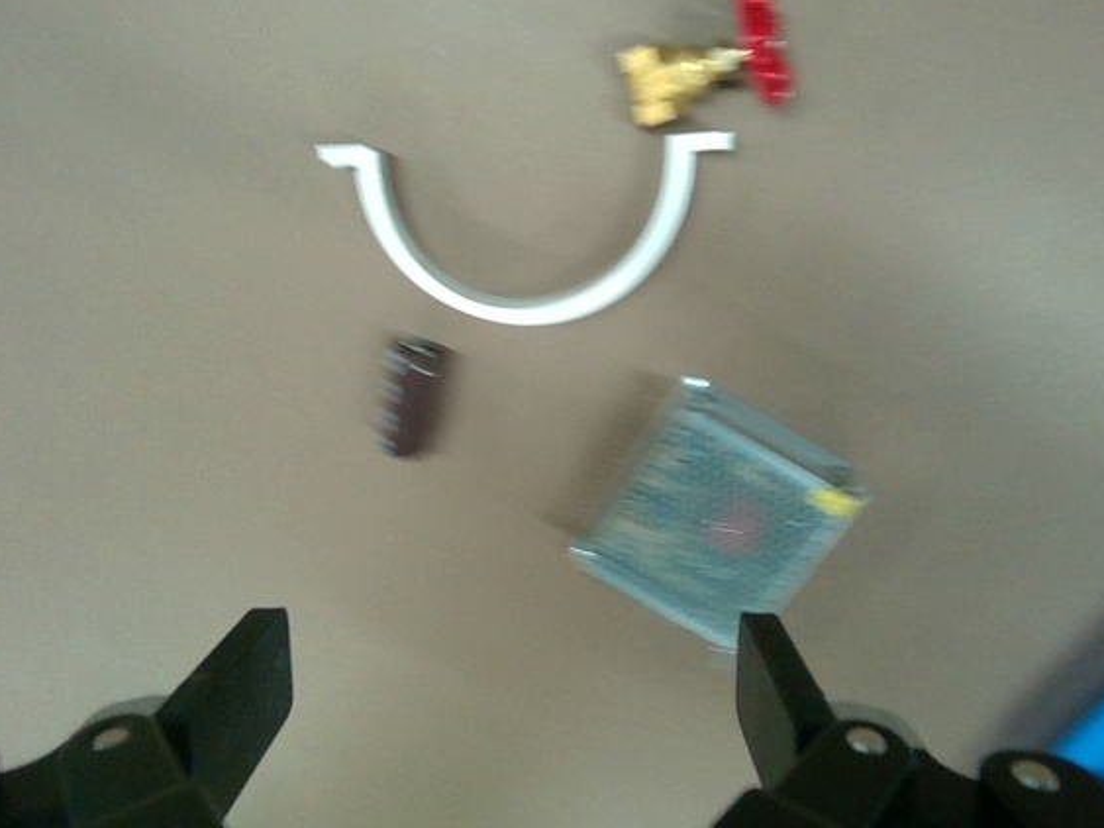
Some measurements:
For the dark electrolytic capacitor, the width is 3.0cm.
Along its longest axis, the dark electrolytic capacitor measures 6.6cm.
